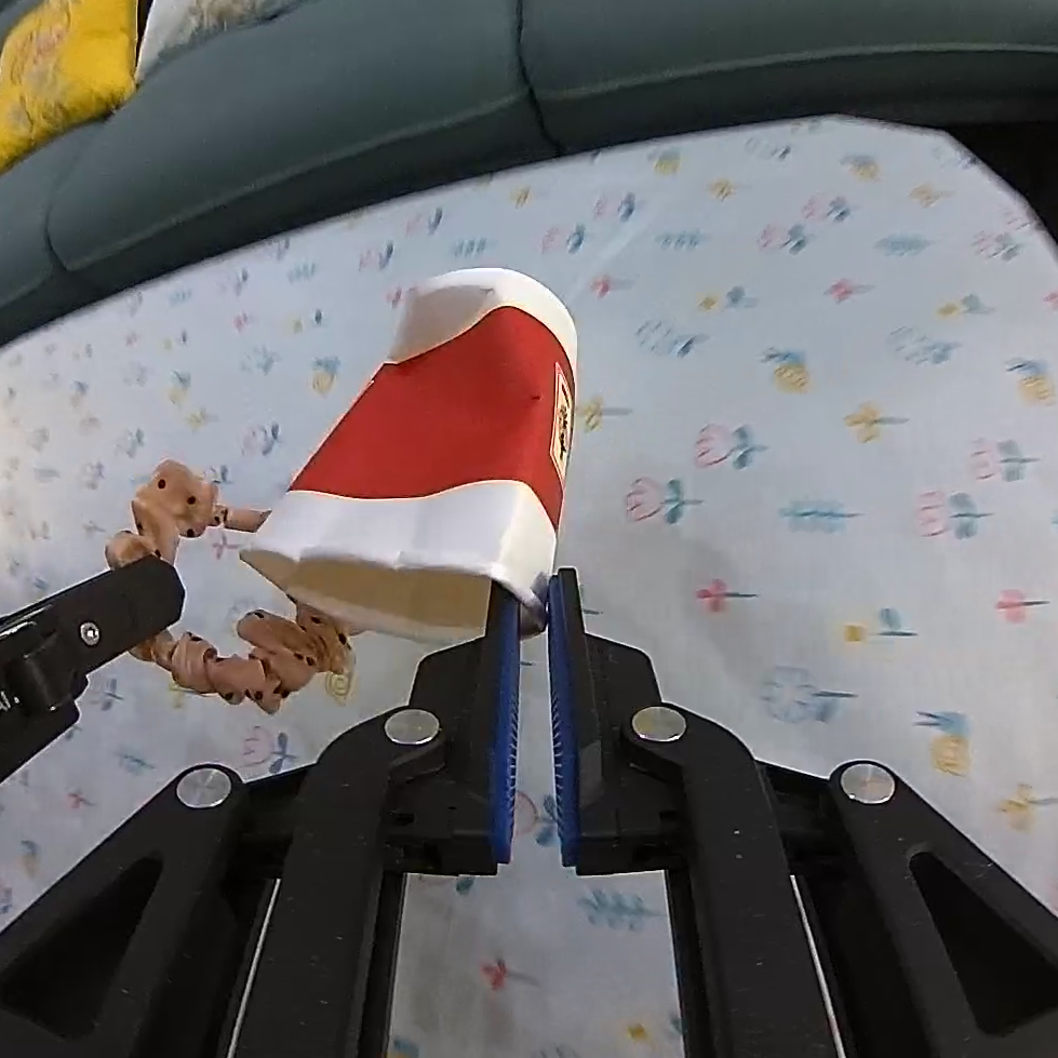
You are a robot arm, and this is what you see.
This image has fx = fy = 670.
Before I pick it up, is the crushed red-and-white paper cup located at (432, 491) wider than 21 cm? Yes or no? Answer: no
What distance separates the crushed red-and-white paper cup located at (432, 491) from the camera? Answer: Looks like 12.8 cm.
